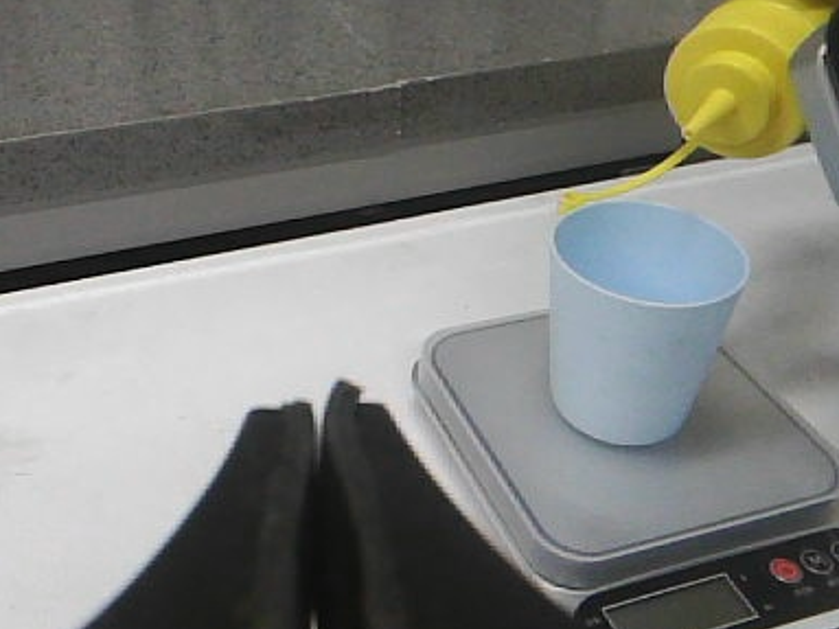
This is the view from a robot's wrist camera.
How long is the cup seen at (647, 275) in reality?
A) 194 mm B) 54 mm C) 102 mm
C)
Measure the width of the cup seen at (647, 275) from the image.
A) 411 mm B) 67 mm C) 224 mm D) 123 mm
B)
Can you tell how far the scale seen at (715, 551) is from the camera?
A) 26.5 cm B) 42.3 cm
B)
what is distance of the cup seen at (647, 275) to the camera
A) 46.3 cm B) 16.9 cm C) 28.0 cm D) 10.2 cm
A)
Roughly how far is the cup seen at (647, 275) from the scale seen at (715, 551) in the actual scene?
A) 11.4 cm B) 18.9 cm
A)
